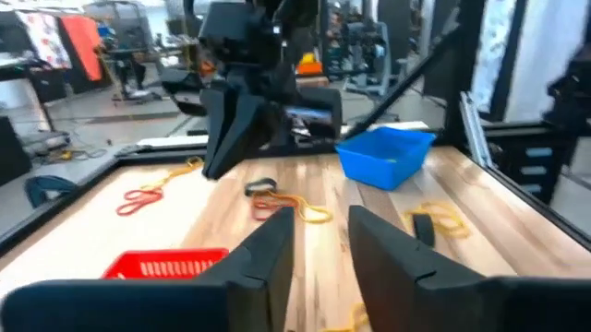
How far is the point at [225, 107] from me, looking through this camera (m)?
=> It's roughly 0.267 meters from the lens.
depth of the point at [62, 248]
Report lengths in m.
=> The point at [62, 248] sits about 0.405 meters away.
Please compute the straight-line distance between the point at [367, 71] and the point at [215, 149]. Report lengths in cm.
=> ~161.4 centimeters
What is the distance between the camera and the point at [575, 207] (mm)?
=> About 1777 millimeters from the camera.
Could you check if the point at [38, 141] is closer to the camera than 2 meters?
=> No
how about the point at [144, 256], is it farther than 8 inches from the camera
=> Yes
